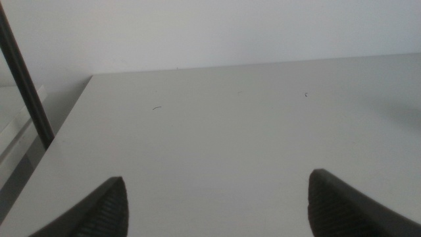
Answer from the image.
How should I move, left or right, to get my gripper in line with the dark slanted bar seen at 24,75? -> Left.
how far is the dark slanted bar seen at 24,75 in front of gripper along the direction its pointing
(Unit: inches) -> 11.5 in.
